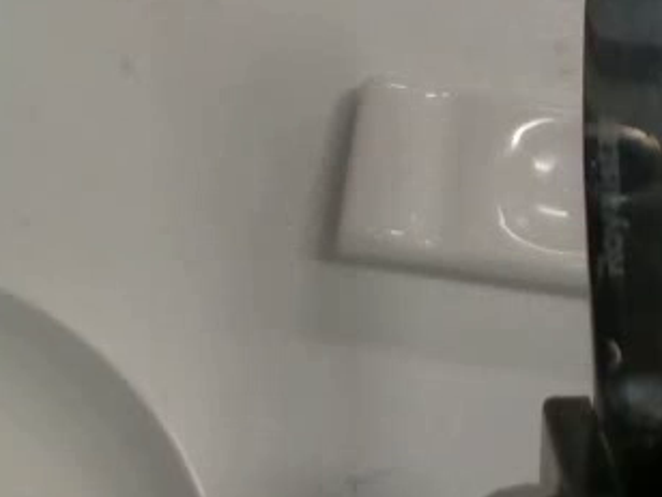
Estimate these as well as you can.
nearer the camera, pixel x=626, y=242 or pixel x=540, y=285: pixel x=626, y=242
nearer the camera, pixel x=265, y=244 or pixel x=648, y=106: pixel x=648, y=106
sensor-to-pixel x=375, y=272 distance (inches): 12.7
point-to-point distance pixel x=265, y=244–pixel x=540, y=285 (inches): 2.7
